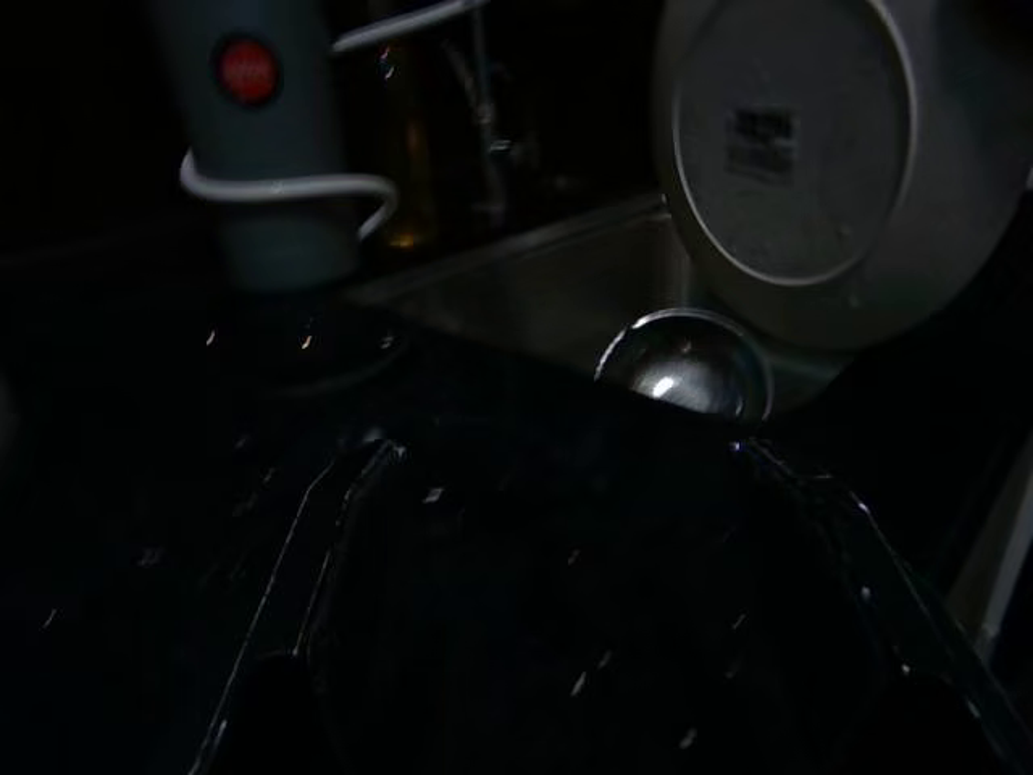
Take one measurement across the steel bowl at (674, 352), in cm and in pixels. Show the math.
Physical size ≈ 15.9 cm
Edge pixels: (618, 334), (772, 384)
Size in pixels = sqrt((772 - 618)^2 + (384 - 334)^2) = 162 px
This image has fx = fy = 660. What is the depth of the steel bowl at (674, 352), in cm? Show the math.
Distance = focal length * physical size / size in pixels = 660 * 15.9 / 162 = 64.8 cm
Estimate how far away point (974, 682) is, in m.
0.061
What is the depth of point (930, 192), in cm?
25.5
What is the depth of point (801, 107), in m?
0.271
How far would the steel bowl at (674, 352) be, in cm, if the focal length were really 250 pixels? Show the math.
Distance = focal length * physical size / size in pixels = 250 * 15.9 / 162 = 24.5 cm
